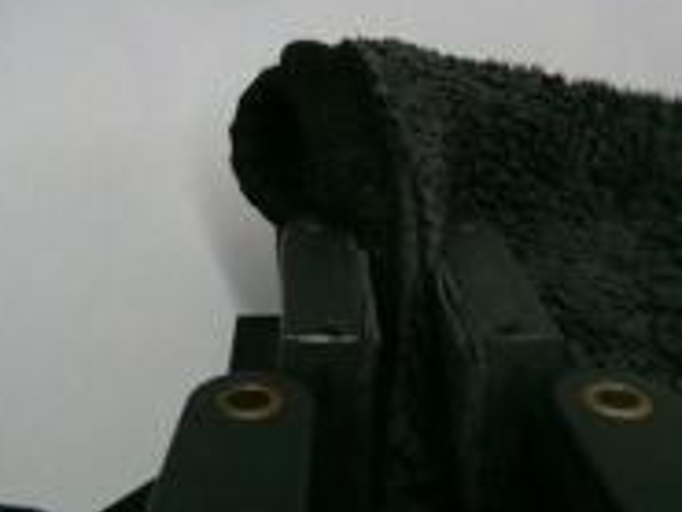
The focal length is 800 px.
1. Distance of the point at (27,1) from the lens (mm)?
177 millimeters.
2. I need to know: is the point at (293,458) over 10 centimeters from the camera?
No.
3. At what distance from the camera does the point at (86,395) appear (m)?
0.138 meters.
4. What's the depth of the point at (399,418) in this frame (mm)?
86 millimeters.
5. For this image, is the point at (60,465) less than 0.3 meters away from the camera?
Yes.
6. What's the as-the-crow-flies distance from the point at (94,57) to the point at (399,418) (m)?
0.119 meters.
